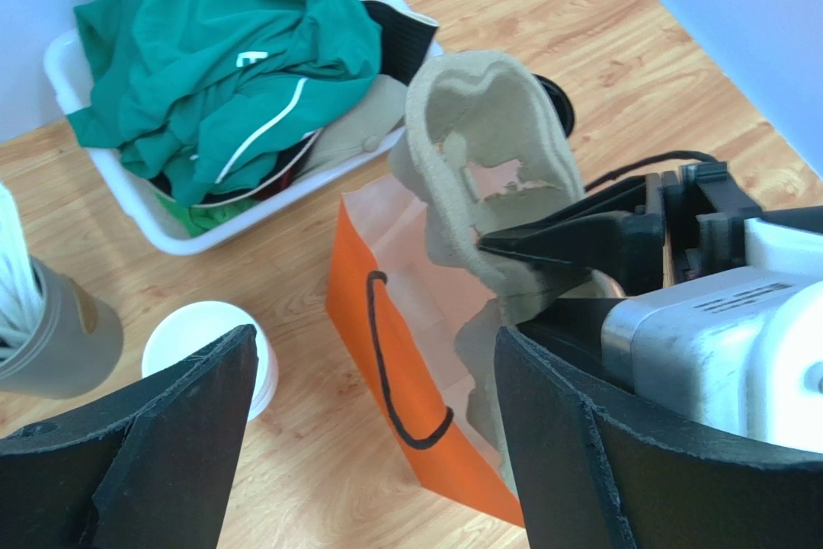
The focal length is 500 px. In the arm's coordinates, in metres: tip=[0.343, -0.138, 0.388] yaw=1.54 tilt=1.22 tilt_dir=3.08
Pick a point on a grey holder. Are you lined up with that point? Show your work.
Grey holder: at (67, 357)
Going straight down, the gripper lands at: (338, 422)
Gap right in the image ~ -0.227 m
Gap up in the image ~ 0.040 m
Image right, in the arm's axes = (cos(yaw), sin(yaw)) = (cos(1.54), sin(1.54)) = (0.031, 1.000)
Image up, in the arm's axes = (-sin(yaw), cos(yaw)) = (-1.000, 0.031)
Move = gap right * image right + gap up * image up = -0.227 * (0.031, 1.000) + 0.040 * (-1.000, 0.031) = (-0.047, -0.226) m
New position = tip + move = (0.343, -0.138) + (-0.047, -0.226) = (0.296, -0.364) m
Length of the move = sqrt((-0.047)**2 + (-0.226)**2) = 0.231 m
Lined up (within 0.02 m)? 0.231 >= 0.02, so no
